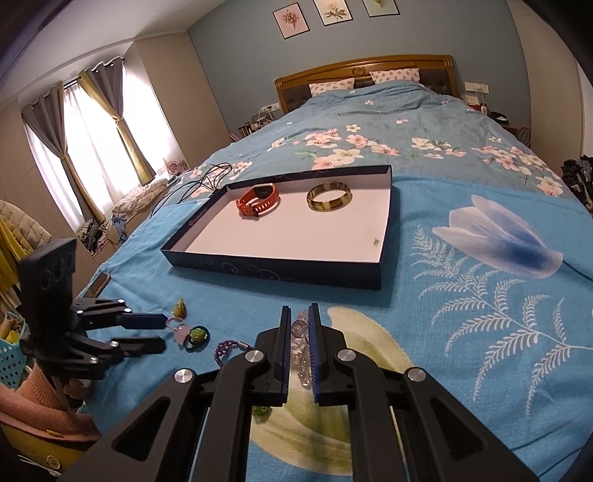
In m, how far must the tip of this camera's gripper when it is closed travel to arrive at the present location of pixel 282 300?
0.074

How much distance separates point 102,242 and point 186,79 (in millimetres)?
2081

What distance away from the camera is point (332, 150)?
1.928 feet

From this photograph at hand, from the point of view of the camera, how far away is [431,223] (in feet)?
0.690

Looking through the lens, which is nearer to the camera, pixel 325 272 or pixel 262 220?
pixel 325 272

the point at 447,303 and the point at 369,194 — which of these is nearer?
the point at 447,303

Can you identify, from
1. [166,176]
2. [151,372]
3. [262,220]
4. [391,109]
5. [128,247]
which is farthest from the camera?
[166,176]

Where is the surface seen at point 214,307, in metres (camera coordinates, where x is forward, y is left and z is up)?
(0.220, 0.086, -0.052)

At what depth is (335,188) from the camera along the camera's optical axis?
1.055ft

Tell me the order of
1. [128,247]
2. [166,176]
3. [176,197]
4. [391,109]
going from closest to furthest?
[128,247] → [176,197] → [391,109] → [166,176]

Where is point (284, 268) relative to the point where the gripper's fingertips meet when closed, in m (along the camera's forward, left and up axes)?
(0.073, 0.013, 0.026)

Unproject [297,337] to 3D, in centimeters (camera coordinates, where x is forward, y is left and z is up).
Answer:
(15.0, 0.0, -5.6)

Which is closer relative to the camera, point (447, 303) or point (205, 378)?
point (205, 378)

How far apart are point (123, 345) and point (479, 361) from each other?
0.275 metres

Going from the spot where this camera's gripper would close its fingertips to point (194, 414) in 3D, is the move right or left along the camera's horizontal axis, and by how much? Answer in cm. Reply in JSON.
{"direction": "left", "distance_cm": 3.5}

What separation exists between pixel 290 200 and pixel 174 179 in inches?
96.18

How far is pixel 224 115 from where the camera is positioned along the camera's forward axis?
2.478 metres

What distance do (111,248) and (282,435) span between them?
225.1cm

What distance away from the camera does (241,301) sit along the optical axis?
8.49 inches

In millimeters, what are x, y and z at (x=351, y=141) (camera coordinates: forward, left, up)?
(705, -187, 403)

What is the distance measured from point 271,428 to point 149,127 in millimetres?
2928

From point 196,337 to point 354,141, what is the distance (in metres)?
0.762

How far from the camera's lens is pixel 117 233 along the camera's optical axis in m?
1.613

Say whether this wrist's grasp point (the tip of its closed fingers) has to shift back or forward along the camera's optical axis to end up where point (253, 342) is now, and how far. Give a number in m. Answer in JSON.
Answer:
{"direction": "forward", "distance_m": 0.047}

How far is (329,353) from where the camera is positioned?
0.084 m

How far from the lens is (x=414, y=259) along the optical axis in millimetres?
188

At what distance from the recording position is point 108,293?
321mm
